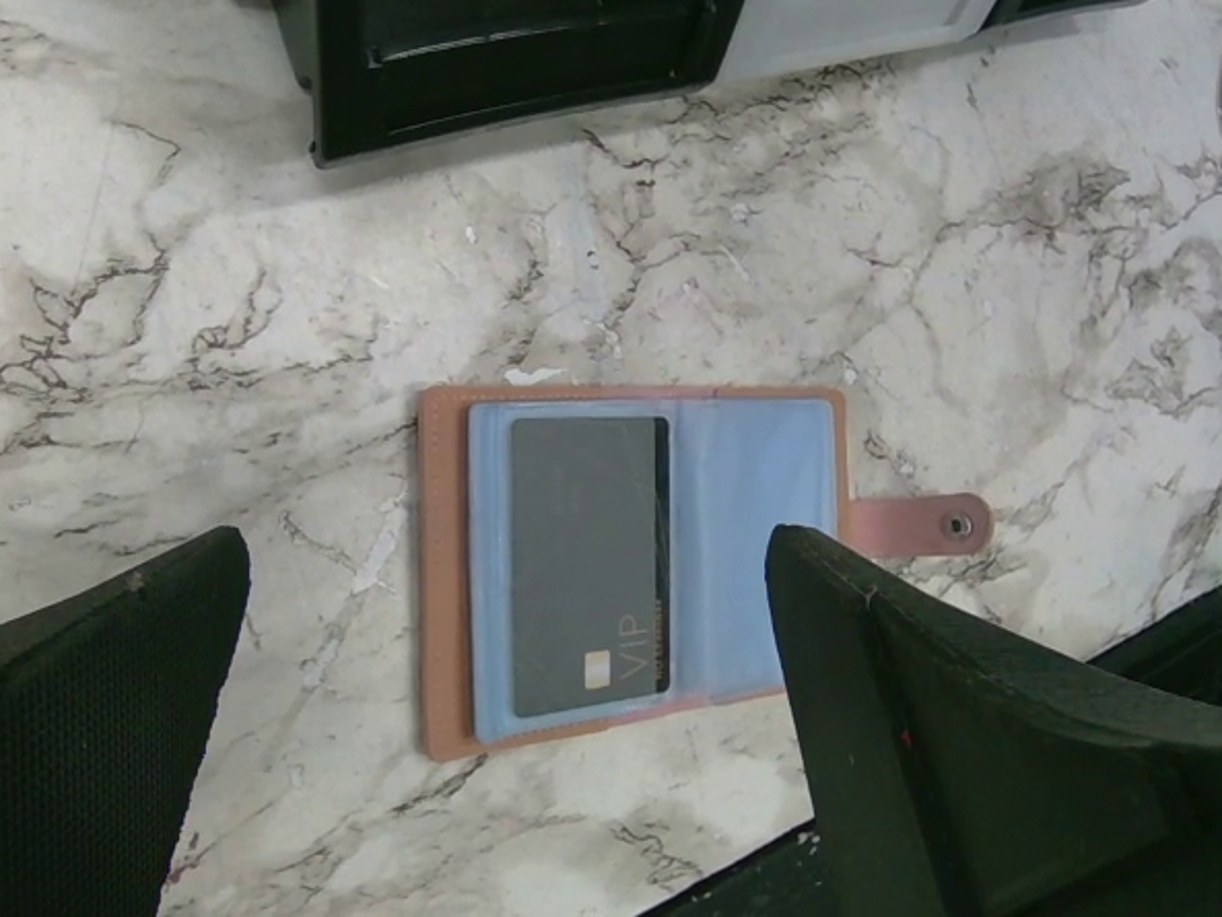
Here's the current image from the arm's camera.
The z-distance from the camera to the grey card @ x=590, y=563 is 26 cm.
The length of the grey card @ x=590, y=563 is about 8 cm.
